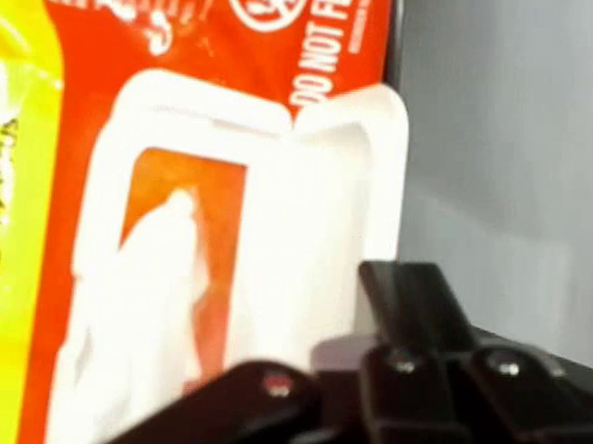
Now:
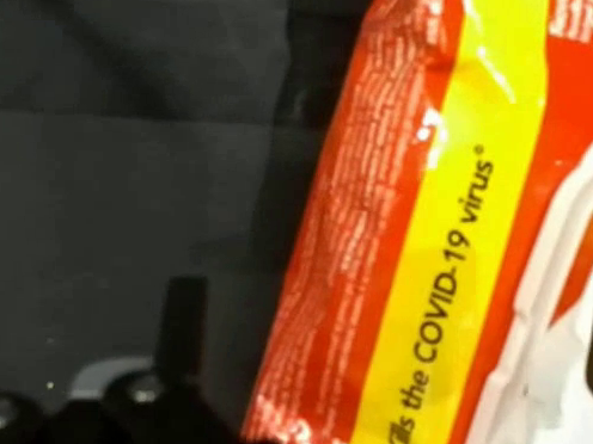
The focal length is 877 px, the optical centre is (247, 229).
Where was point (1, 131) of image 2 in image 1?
out of view
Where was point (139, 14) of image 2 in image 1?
out of view
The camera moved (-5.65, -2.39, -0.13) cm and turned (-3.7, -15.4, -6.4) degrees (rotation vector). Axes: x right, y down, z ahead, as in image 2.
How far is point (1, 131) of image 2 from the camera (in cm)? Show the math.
Same point in image 1: out of view, so can't triangulate
Depth ≈ 22.7 cm
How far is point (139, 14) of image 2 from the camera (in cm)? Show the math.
Same point in image 1: out of view, so can't triangulate
Depth ≈ 22.5 cm
